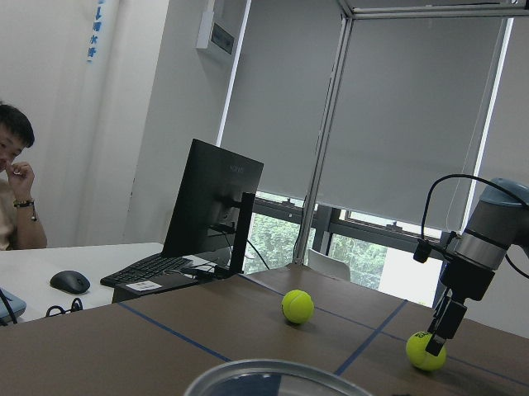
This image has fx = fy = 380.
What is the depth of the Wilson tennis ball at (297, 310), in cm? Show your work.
Real size: about 6.8 cm
Edges: (297, 289), (297, 323)
Apparent size = 323 - 289 = 34 px
Distance from the camera = focal length * real size / apparent size = 380 * 6.8 / 34 = 76.0 cm
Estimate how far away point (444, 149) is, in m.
2.244
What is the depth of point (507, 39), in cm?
211.7
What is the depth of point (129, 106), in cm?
216.6
